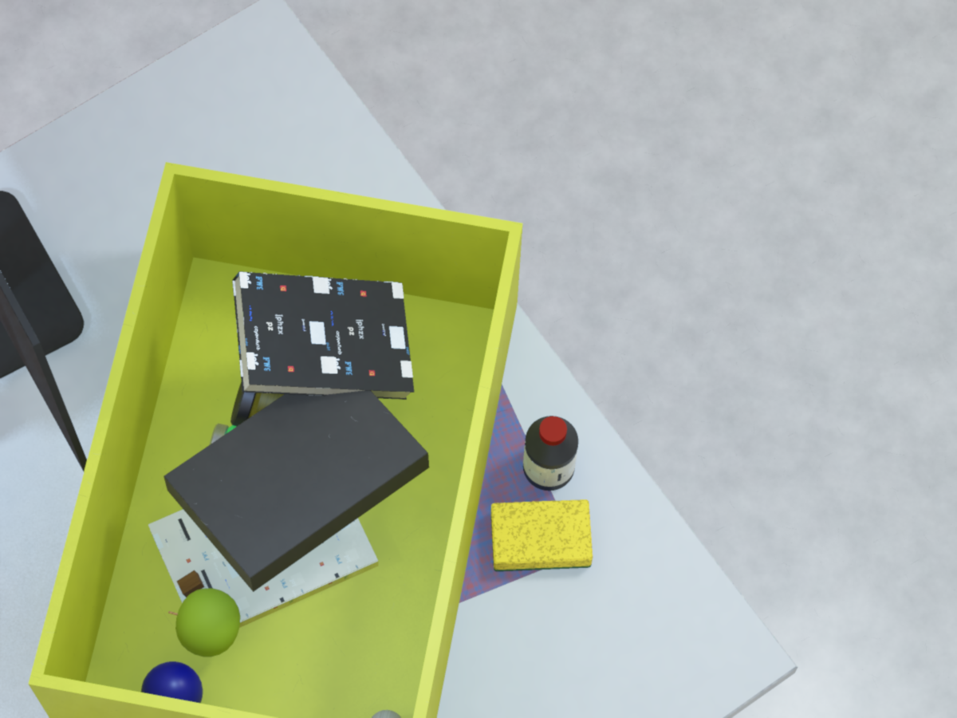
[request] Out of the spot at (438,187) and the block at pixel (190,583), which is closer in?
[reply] the block at pixel (190,583)
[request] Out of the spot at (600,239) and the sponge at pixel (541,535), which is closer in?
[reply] the sponge at pixel (541,535)
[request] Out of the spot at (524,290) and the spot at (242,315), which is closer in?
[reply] the spot at (242,315)
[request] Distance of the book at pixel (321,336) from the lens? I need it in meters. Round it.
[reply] 2.6 metres
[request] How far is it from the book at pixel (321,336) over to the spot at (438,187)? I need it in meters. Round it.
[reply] 1.1 metres
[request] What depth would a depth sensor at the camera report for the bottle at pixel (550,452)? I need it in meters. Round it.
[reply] 2.6 metres
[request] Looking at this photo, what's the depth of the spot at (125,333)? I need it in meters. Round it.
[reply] 2.6 metres
